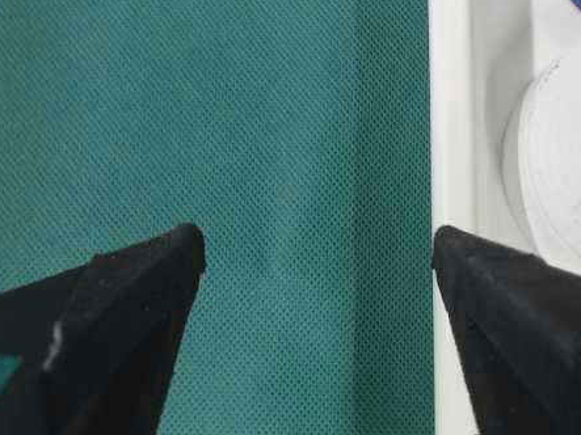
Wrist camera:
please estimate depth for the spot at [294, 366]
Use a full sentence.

Along the camera's viewing axis, the spot at [294, 366] is 22.6 centimeters out.

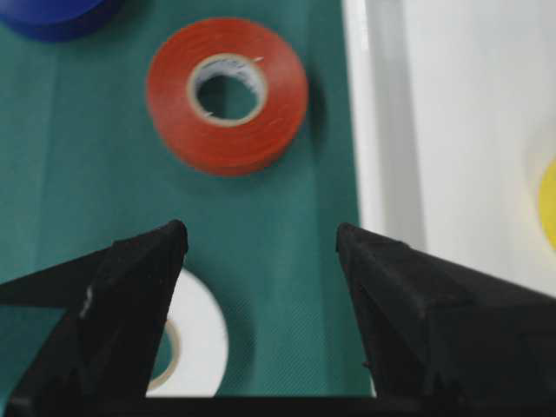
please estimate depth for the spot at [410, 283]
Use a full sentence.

Along the camera's viewing axis, the spot at [410, 283] is 10.2 centimeters out.

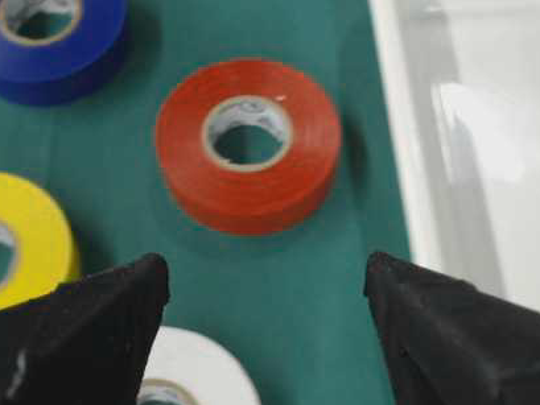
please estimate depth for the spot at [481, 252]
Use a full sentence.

Along the camera's viewing axis, the spot at [481, 252] is 33.4 centimeters out.

